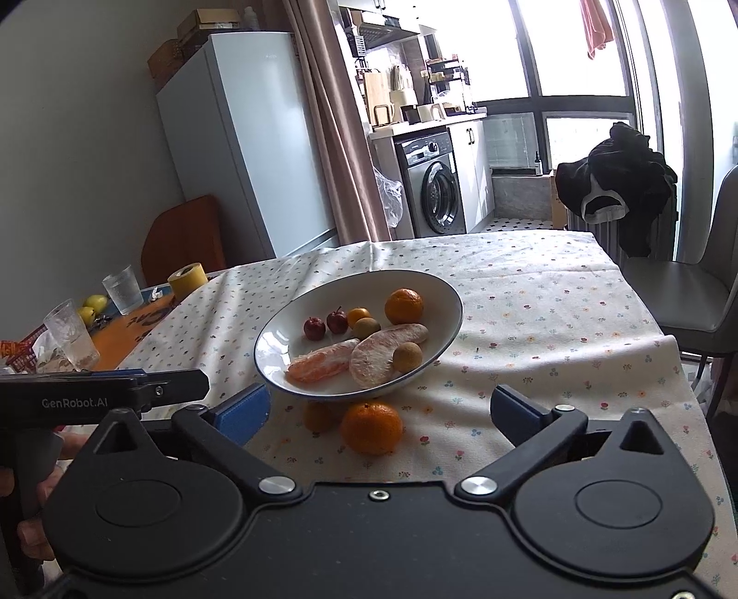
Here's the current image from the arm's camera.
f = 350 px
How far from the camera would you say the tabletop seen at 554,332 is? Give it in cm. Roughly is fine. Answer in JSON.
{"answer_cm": 30}

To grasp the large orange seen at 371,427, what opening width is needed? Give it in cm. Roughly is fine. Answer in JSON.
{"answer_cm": 4}

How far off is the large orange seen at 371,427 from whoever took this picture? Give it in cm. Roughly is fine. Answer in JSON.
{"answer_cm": 22}

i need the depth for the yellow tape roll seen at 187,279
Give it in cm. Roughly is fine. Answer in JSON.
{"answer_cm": 60}

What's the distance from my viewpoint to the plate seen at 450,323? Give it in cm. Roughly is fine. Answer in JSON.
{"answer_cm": 30}

